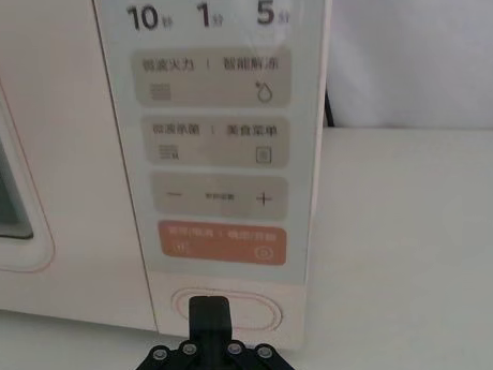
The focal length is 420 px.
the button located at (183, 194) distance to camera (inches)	7
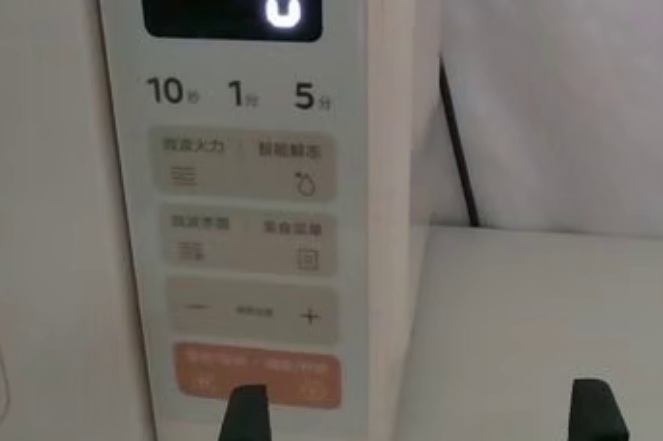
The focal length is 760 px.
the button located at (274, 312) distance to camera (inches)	10
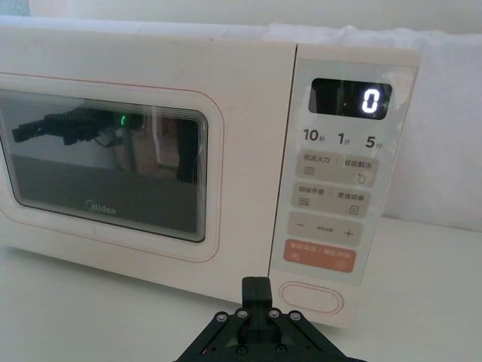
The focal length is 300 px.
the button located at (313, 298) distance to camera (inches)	11
